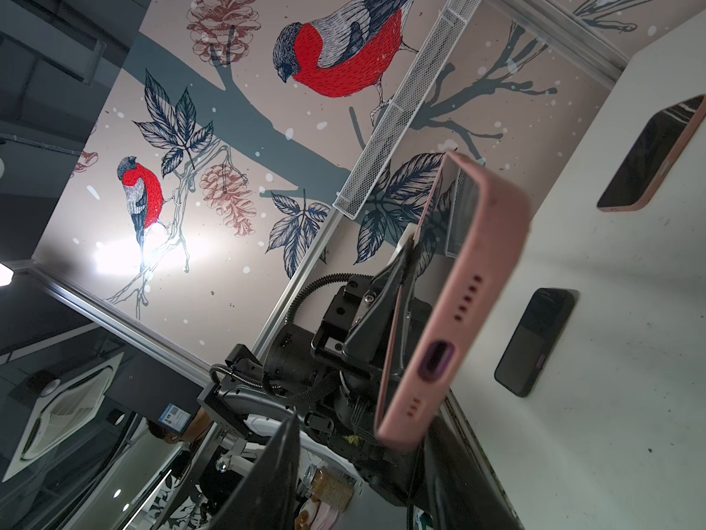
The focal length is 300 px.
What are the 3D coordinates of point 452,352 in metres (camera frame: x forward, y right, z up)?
(0.067, 0.023, -0.019)

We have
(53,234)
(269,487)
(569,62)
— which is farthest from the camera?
(53,234)

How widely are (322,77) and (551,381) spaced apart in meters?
0.682

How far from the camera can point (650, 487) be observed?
0.227 metres

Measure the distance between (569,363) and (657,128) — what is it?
0.327 metres

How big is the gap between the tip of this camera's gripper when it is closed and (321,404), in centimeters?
21.8

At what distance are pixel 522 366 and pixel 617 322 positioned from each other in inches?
4.97

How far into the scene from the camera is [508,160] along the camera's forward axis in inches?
25.96

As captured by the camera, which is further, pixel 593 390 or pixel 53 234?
pixel 53 234

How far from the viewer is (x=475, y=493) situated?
63mm

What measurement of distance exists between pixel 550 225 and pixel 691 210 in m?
0.225

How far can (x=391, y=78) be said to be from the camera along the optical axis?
25.77 inches

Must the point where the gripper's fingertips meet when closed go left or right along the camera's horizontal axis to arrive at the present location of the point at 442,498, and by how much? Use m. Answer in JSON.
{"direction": "right", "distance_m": 0.020}

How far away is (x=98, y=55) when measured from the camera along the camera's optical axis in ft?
6.483

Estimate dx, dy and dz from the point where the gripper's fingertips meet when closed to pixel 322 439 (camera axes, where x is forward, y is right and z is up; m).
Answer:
(0.216, -0.033, -0.119)

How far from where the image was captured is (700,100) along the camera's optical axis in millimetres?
346

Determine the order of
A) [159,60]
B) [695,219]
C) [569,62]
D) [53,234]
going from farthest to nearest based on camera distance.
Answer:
[53,234] → [159,60] → [569,62] → [695,219]

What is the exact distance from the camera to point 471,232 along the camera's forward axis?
0.060 metres

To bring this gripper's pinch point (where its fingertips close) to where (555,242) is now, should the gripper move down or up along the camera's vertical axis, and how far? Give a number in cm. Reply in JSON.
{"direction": "up", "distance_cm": 8.5}

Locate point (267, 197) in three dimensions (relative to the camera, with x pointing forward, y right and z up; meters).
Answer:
(0.699, -0.198, 0.147)

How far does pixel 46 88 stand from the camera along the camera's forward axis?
7.447 feet

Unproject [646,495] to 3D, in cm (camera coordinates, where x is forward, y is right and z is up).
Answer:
(22.7, 22.9, -16.8)

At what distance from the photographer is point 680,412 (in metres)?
0.232

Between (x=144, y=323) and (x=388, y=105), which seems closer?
(x=388, y=105)

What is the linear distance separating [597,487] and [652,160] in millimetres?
374

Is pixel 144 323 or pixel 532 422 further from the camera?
pixel 144 323

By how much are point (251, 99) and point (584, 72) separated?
737 millimetres
